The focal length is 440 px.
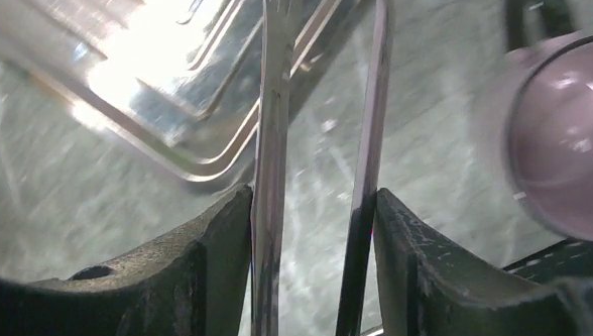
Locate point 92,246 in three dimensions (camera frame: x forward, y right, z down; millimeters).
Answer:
(324, -144, 55)

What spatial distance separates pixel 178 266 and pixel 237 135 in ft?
0.682

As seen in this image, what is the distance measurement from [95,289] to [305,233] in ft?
0.763

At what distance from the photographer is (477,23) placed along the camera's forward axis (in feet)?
0.813

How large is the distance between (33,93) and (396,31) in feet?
0.816

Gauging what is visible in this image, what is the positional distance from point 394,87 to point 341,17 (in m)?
0.054

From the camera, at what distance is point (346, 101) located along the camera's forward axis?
27.1 cm

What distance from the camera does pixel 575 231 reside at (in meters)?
0.179

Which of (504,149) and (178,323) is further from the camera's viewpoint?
(504,149)

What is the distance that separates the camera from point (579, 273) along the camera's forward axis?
10.30 inches

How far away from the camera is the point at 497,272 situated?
0.256 feet

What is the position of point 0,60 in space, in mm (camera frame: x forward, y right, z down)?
(300, -196, -72)

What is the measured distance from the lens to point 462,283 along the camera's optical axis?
71 millimetres

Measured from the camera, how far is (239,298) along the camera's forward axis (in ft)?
0.428

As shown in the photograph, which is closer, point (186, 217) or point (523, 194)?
point (523, 194)

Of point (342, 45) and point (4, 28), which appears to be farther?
point (4, 28)

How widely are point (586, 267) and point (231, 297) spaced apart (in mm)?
244

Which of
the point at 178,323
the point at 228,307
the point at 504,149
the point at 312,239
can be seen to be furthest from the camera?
the point at 312,239

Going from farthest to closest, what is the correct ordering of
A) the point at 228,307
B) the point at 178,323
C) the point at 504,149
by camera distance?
the point at 504,149 > the point at 228,307 > the point at 178,323

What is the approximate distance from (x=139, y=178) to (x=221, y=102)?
79 millimetres

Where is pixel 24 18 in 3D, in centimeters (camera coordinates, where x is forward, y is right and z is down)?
(30.0, -18.2, -10.0)

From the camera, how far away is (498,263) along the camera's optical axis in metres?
0.272

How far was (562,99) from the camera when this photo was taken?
236 mm
